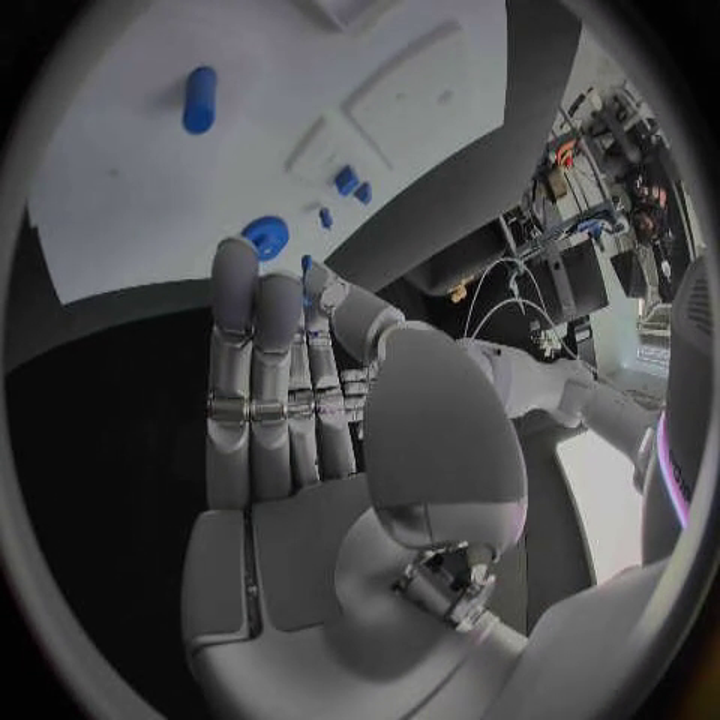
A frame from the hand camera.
Query: pixel [207, 210] further from lens than pixel [254, 218]
Answer yes or no.
Result: No
Query: Estimate how far from the lens pixel [357, 155] is. Reply in plain English.
Result: Seen from the camera, pixel [357, 155] lies at a depth of 169 millimeters.
Query: Is pixel [269, 242] more than 100 millimeters from where the picture was taken? Answer yes or no.
Result: Yes
